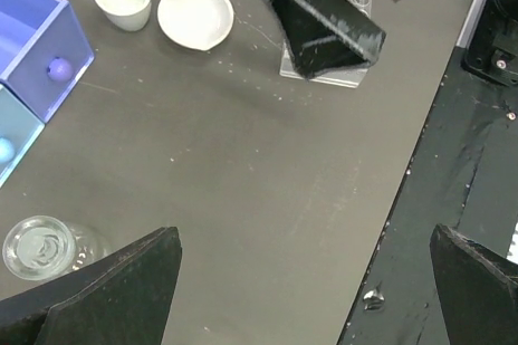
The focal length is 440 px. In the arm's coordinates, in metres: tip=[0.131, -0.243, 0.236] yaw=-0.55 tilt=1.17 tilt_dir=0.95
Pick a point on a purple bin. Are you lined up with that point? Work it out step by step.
Purple bin: at (8, 30)
Where the gripper would land if lowered straight down: (265, 282)
Offset right in the image ≈ -0.228 m
Offset up in the image ≈ 0.207 m
Image right, in the arm's axes = (cos(yaw), sin(yaw)) = (cos(-0.55), sin(-0.55)) = (0.853, -0.523)
Image up, in the arm's axes = (-sin(yaw), cos(yaw)) = (0.523, 0.853)
Move = offset right · image right + offset up · image up = -0.228 · (0.853, -0.523) + 0.207 · (0.523, 0.853) = (-0.086, 0.296) m
Target = tip + move = (0.131, -0.243) + (-0.086, 0.296) = (0.045, 0.053) m
Length of the move = √((-0.086)² + 0.296²) = 0.308 m
Lined up (within 0.02 m)? 0.308 ≥ 0.02, so no
